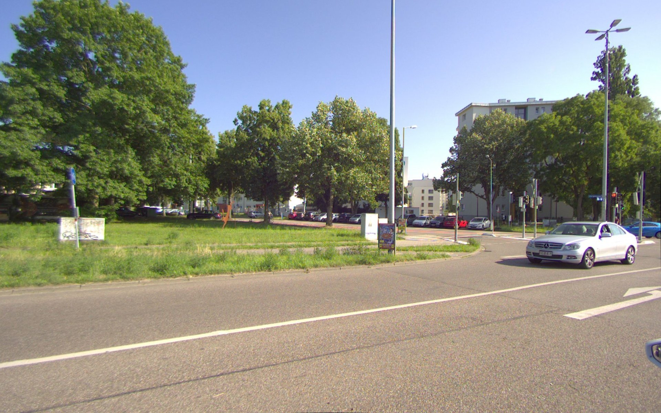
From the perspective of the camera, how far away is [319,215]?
195 ft

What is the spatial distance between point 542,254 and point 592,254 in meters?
1.47

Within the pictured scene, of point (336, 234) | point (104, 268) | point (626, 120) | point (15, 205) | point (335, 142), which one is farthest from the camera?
point (626, 120)

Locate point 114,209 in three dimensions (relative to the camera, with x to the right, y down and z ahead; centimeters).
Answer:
(-2562, -1, 3964)

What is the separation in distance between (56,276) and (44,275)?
0.22m

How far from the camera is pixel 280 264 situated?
29.9ft

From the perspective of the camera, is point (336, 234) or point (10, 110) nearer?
point (336, 234)

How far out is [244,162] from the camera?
36.8 metres

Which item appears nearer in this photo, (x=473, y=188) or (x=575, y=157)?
(x=575, y=157)

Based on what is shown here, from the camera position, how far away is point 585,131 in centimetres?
4242

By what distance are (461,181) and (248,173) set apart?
136 feet

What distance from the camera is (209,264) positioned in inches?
344

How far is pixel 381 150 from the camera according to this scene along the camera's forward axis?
32.1m

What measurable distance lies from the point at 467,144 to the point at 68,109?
50060 millimetres

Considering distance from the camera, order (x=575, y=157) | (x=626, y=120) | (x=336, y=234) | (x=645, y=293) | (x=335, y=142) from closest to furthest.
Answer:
(x=645, y=293) < (x=336, y=234) < (x=335, y=142) < (x=626, y=120) < (x=575, y=157)

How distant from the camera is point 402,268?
31.4 ft

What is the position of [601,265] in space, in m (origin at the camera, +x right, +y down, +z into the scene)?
(8.37, 1.68, 10.56)

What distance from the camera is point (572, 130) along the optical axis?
4171 cm

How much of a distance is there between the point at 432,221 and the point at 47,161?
4201cm

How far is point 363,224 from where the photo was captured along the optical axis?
2189cm

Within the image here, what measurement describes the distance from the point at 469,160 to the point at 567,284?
4930cm

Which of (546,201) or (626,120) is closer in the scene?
(626,120)

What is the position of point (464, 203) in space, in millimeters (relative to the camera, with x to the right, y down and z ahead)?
(27450, -1048, 70485)
